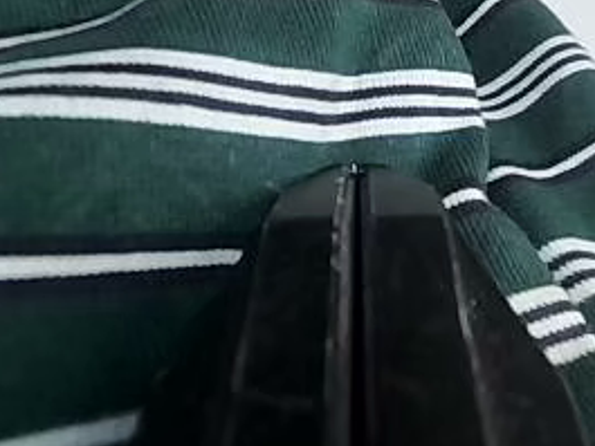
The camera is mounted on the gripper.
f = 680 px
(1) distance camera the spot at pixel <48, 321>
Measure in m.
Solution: 0.083 metres.
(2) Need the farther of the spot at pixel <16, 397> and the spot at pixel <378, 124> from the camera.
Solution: The spot at pixel <378, 124>.
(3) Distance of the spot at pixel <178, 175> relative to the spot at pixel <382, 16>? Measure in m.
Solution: 0.047 metres.
